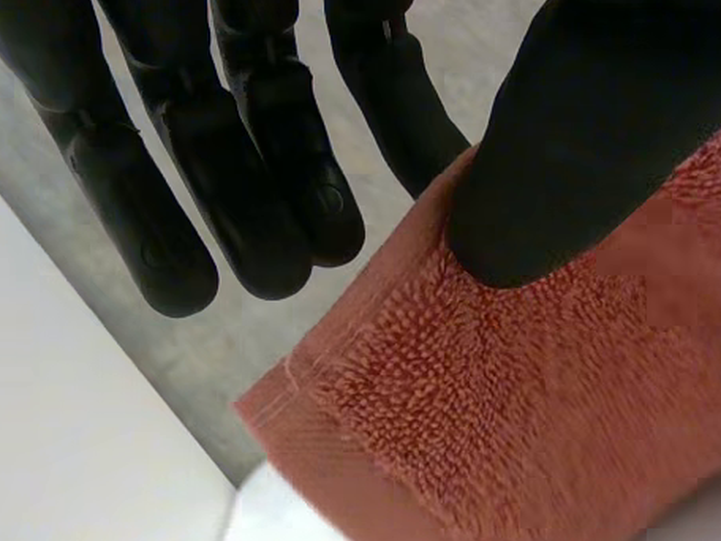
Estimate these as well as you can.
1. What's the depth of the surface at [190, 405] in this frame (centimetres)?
62.0 cm
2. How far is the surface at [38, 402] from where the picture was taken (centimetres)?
42.0 cm
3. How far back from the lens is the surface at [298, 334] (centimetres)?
62.3 cm
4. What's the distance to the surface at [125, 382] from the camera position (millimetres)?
559 mm
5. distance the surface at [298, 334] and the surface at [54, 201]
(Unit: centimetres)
26.7 cm
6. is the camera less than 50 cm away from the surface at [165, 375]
No
